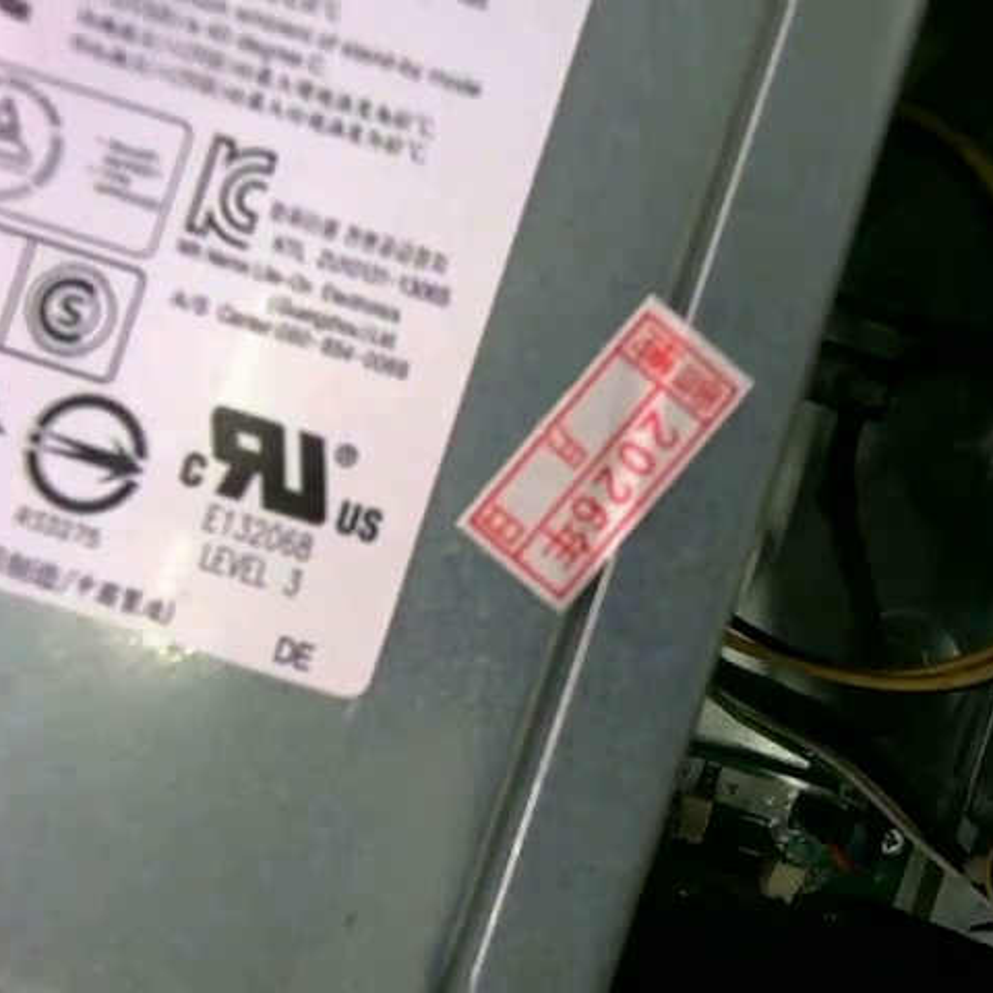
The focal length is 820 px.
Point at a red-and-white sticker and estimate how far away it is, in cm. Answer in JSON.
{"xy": [605, 483], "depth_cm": 4.1}
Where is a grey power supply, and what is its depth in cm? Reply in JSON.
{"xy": [224, 830], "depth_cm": 4.0}
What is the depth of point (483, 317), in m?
0.041
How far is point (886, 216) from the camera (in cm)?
14.2
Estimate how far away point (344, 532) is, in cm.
4.0
